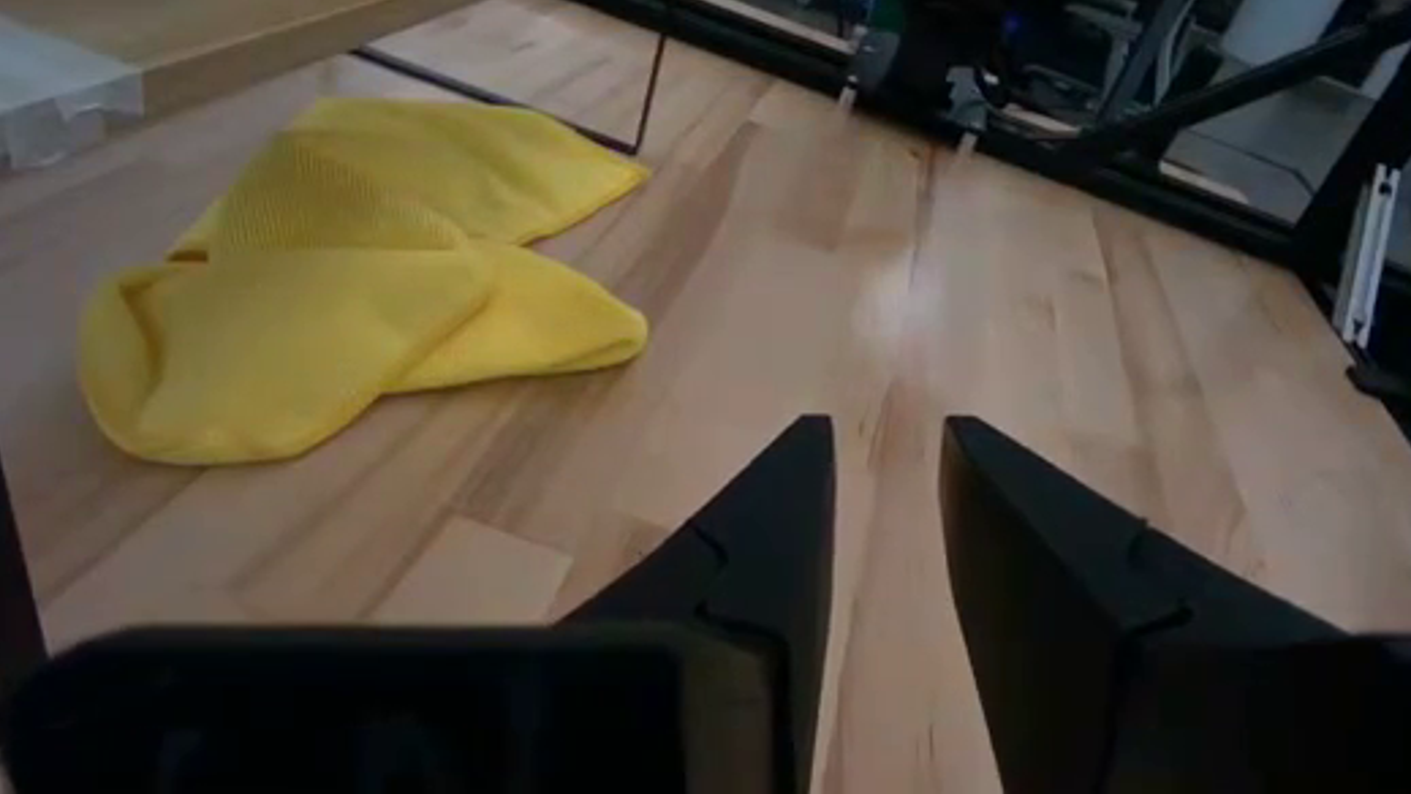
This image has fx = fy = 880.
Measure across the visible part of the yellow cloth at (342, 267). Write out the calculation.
True size ~ 26.4 cm
Edge pixels: (80, 342), (635, 185)
Size in the image = sqrt((635 - 80)**2 + (342 - 185)**2) = 577 px
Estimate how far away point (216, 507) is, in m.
0.258
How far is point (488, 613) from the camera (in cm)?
25.8
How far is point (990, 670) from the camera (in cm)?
8.9
